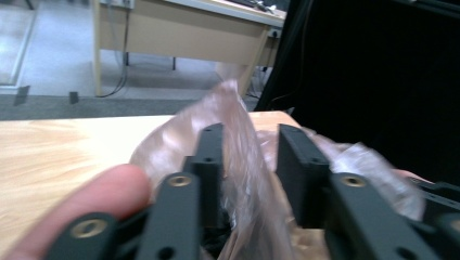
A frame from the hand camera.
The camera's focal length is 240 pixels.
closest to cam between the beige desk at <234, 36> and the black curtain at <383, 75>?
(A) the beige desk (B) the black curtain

(B)

